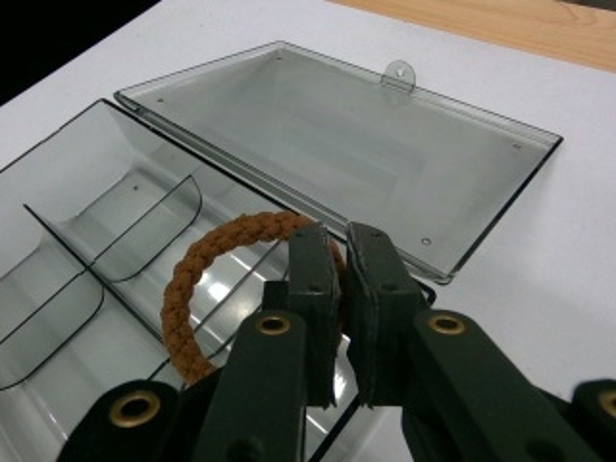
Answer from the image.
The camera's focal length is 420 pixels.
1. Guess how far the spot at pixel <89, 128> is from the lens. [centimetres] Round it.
The camera is 20 centimetres from the spot at pixel <89, 128>.
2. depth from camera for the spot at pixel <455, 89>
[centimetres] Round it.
Depth: 23 centimetres.
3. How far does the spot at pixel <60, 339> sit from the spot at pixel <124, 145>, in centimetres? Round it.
~10 centimetres
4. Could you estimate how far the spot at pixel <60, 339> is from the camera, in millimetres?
Maybe 177 millimetres.
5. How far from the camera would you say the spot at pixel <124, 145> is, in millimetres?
About 220 millimetres from the camera.
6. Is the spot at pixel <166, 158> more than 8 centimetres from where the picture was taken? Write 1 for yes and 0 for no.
1
